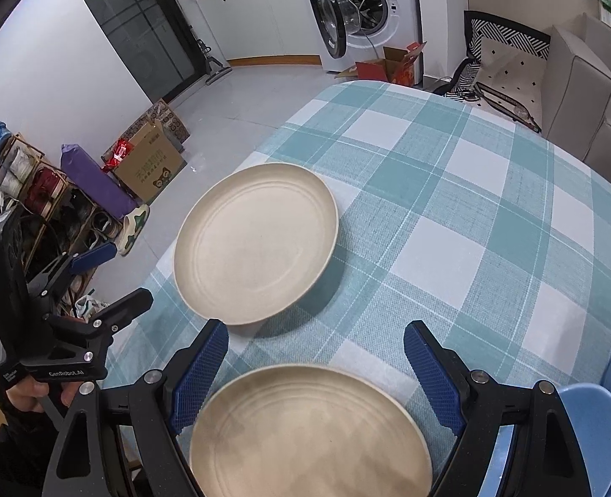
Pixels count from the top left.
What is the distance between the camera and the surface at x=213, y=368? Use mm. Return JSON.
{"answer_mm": 93}

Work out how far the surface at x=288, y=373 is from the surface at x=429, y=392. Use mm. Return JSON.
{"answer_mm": 132}

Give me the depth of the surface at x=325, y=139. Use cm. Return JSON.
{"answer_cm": 34.4}

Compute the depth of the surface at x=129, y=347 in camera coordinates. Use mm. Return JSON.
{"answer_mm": 272}

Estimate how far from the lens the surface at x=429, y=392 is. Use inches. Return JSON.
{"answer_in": 3.1}

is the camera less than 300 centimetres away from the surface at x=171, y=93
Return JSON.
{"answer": true}

